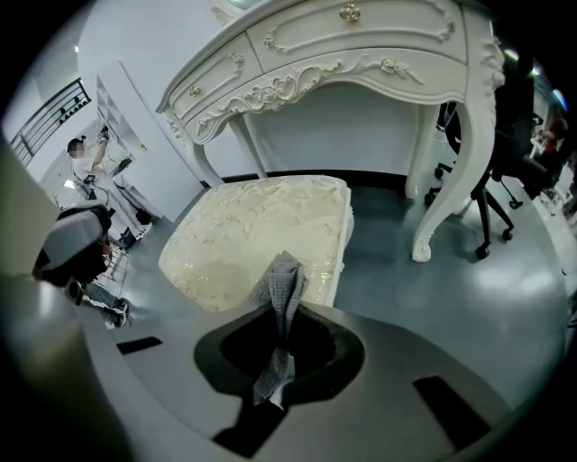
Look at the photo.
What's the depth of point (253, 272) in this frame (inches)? Its depth is about 5.6 inches.
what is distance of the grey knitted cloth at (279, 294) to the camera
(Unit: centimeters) It's 9.4 centimeters away.
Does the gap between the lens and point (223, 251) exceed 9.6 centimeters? yes
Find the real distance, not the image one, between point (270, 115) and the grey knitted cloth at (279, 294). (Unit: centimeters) It comes to 87.6 centimeters.
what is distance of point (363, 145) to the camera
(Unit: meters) About 0.569 meters.
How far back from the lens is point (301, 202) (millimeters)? That's 176 millimeters.
